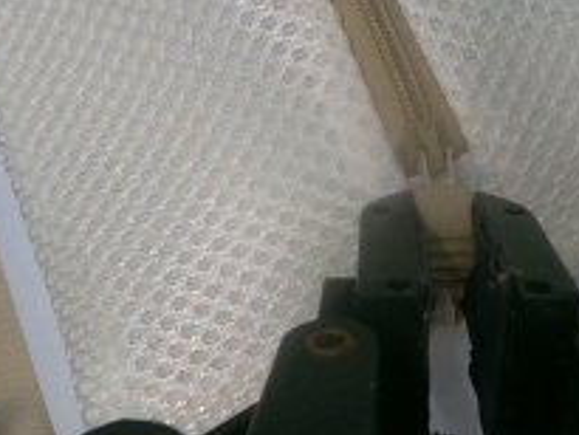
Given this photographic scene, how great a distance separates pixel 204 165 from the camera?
13.9 centimetres

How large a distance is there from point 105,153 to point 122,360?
0.05 m

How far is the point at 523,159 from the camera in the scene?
12.5cm

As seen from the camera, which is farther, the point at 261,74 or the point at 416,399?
the point at 261,74

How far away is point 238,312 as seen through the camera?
0.409 ft

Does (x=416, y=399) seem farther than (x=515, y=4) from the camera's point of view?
No

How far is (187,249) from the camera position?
0.443 feet

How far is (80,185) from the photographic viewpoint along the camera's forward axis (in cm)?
14.5

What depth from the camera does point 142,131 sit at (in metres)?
0.14

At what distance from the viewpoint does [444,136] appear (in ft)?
0.37

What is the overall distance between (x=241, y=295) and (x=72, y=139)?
0.188ft

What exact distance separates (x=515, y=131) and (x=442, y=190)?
1.48 inches

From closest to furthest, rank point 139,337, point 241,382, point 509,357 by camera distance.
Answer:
1. point 509,357
2. point 241,382
3. point 139,337

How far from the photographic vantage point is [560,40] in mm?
128

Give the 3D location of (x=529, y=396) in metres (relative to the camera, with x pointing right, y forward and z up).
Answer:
(0.030, 0.073, -0.022)

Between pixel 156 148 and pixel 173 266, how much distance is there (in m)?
0.03

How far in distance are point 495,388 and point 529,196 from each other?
0.06 m

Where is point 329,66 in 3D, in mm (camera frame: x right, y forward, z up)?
(9, 136, 33)

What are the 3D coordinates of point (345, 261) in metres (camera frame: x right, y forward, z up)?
(0.011, 0.114, -0.008)

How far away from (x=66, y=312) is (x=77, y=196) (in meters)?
0.03

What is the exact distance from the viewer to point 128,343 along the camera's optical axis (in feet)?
0.44

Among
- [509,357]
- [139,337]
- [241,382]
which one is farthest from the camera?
[139,337]

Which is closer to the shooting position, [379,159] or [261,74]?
[379,159]
